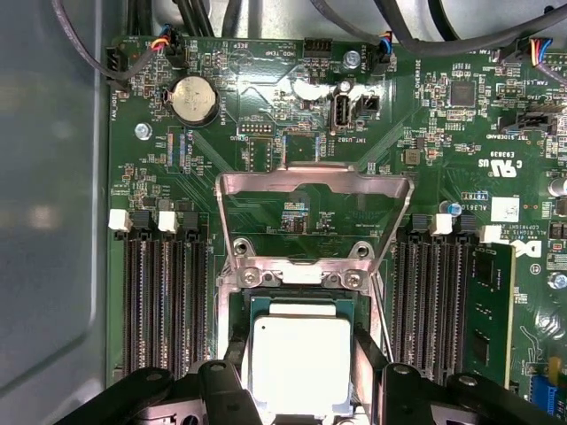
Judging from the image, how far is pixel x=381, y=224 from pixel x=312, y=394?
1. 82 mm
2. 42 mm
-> 1.
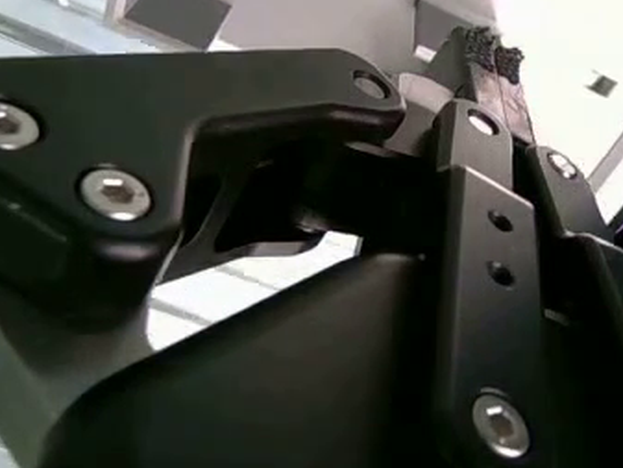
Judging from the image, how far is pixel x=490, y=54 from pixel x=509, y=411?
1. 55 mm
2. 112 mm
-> 2.
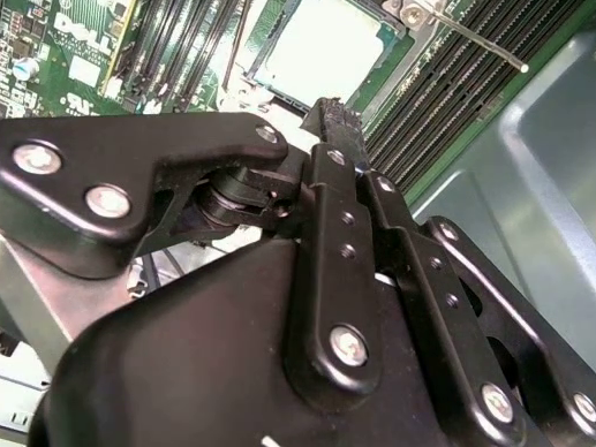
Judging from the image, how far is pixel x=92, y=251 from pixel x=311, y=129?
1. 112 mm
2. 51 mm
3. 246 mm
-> 1.
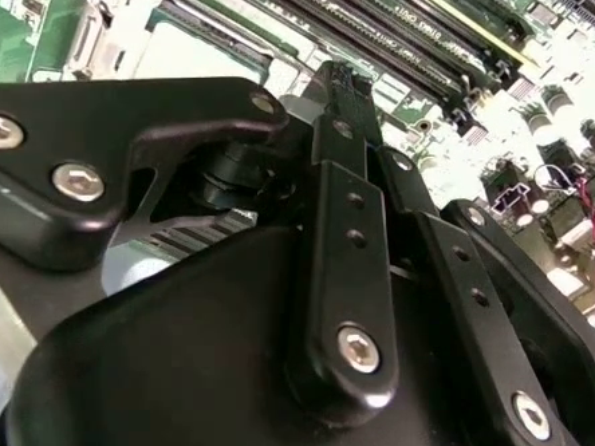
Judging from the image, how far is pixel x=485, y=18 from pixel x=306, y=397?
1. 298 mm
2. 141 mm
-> 2.
